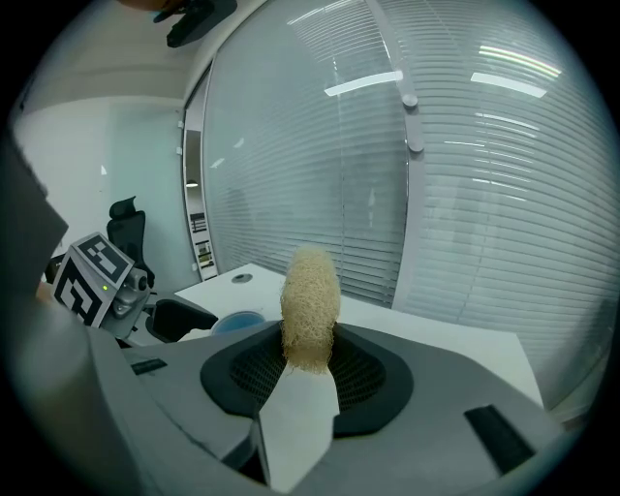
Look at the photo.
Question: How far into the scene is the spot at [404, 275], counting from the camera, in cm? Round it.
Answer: 27 centimeters.

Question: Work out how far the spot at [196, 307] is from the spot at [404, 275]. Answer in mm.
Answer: 376 millimeters.

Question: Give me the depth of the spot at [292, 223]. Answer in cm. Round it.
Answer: 44 centimeters.

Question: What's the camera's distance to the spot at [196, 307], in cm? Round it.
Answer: 18 centimeters.

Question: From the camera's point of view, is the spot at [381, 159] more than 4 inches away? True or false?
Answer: True.

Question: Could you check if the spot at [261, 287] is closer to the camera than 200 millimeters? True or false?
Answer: False.

